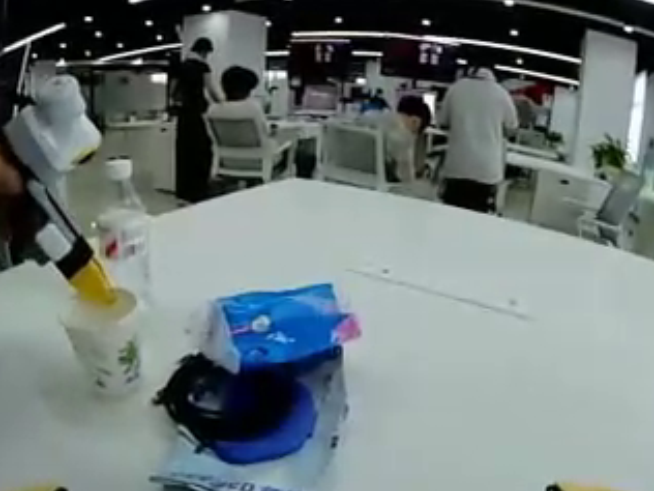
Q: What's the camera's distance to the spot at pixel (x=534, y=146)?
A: 539 centimetres
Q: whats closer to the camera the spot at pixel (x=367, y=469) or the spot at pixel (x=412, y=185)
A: the spot at pixel (x=367, y=469)
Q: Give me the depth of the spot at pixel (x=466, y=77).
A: 266 centimetres
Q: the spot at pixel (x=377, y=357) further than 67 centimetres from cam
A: no
